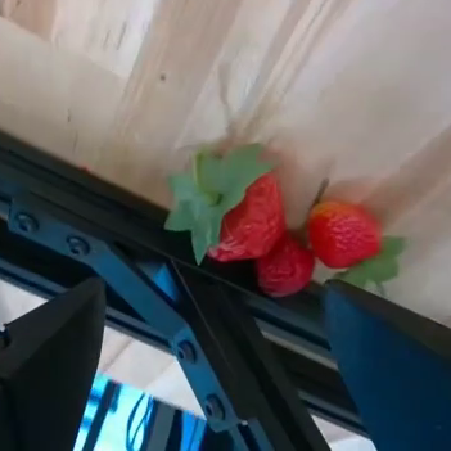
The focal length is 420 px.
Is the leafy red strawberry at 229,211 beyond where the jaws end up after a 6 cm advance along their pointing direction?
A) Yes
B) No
B)
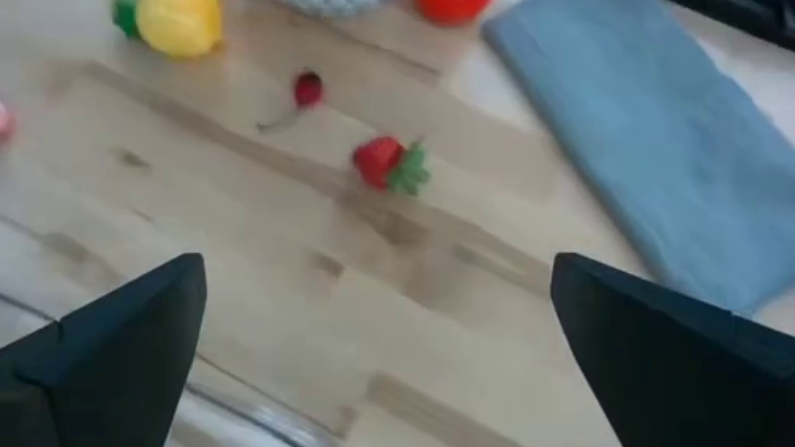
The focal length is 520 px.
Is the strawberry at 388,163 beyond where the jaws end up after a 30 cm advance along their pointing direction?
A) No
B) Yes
A)
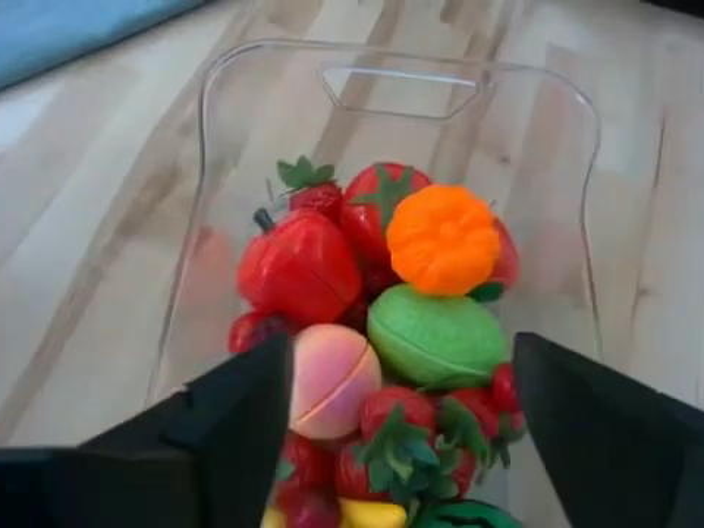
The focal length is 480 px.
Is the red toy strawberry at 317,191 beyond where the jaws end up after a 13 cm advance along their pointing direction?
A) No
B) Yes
B)
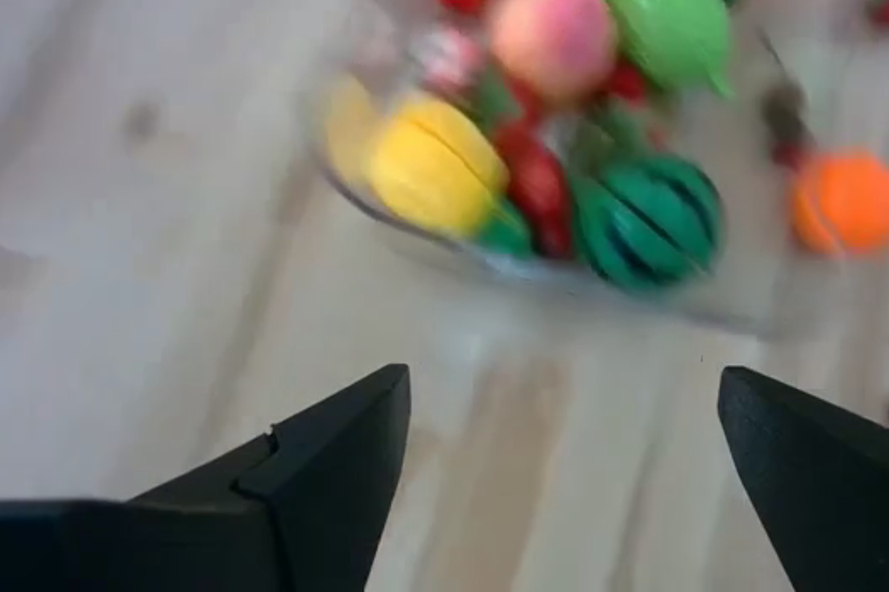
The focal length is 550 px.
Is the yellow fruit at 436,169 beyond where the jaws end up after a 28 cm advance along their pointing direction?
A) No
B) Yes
A)
